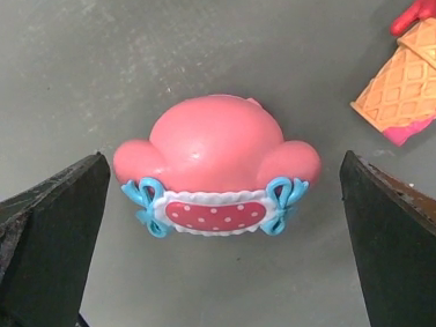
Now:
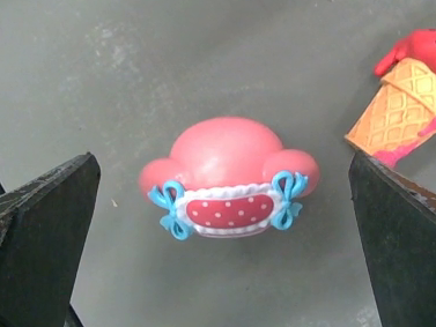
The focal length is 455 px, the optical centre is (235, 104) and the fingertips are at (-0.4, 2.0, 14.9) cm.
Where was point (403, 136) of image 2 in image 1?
[418, 111]
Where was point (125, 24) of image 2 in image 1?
out of view
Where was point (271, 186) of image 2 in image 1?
[264, 193]
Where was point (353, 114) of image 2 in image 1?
[362, 76]
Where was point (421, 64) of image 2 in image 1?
out of view
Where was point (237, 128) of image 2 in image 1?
[228, 115]
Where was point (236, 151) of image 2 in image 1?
[226, 148]
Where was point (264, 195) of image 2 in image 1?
[256, 203]
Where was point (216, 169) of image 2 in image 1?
[202, 169]
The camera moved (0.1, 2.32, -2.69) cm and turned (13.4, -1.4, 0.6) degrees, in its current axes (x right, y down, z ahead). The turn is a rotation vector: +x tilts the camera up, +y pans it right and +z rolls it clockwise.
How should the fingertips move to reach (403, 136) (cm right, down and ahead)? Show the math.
Match in image 1: (418, 111)
Lens distortion: small
Without the rotation = (418, 111) rotated by (-13.4, 1.4, -0.6) degrees = (438, 218)
Disparity in y = 218 - 136 = 82 px
Pixels from centre = 218 - 104 = 114 px
Depth = (focal length * move down - pixels from centre * move ahead) / disparity = (455 * 2.32 - 114 * (-2.69)) / 82 = (1055.6 - (-306.66)) / 82 = 1362.26 / 82 = 16.6 cm
Right of the camera = (x - centre x) * depth / focal length = (403 - 235) * 16.6 / 455 = 6.1 cm
Down from the camera = (y - centre y) * depth / focal length = (136 - 104) * 16.6 / 455 = 1.2 cm
Offset = (right, down, depth) - fingertips = (6.1, 1.2, 16.6) - (-0.4, 2.0, 14.9) = (6.5, -0.8, 1.7) cm
Between the fingers? no
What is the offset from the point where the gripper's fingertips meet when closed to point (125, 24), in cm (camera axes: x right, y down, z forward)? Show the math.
Match in image 1: out of view, so can't triangulate
Depth by eye: about 20.2 cm
Right of the camera = (x - centre x) * depth / focal length = (125 - 235) * 20.2 / 455 = -4.9 cm
Down from the camera = (y - centre y) * depth / focal length = (24 - 104) * 20.2 / 455 = -3.6 cm
Offset = (right, down, depth) - fingertips = (-4.9, -3.6, 20.2) - (-0.4, 2.0, 14.9) = (-4.5, -5.6, 5.3) cm
Between the fingers? no
